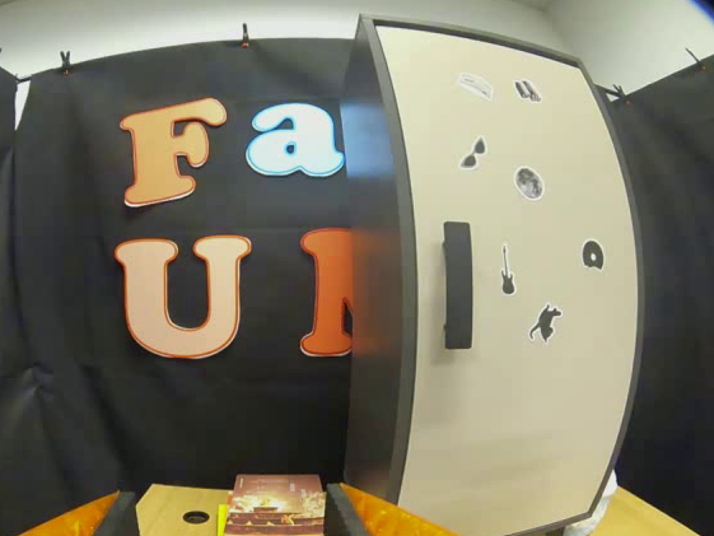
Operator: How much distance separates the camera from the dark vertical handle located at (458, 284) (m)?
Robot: about 0.414 meters
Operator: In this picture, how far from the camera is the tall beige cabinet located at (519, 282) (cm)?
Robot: about 46.8 centimeters
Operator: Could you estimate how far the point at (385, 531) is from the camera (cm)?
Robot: about 10.3 centimeters
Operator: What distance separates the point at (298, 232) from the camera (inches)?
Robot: about 36.2 inches
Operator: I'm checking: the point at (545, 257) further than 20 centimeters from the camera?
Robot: yes
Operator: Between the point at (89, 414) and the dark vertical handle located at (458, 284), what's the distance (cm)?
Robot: about 90.2 centimeters
